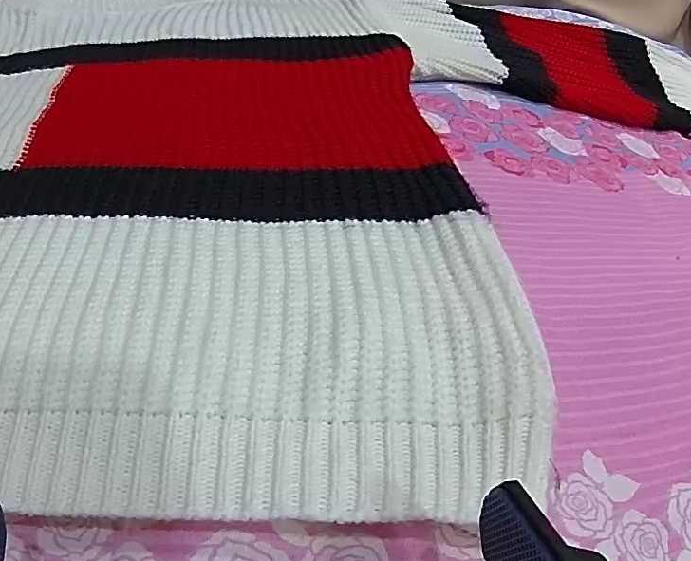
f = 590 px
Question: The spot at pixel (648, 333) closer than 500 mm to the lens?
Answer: Yes.

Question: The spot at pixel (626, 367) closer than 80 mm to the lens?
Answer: No.

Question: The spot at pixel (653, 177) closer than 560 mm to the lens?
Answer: Yes.

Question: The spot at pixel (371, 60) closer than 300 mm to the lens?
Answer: No.

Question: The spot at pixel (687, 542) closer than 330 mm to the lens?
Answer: Yes.

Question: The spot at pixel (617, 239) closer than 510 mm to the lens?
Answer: Yes.

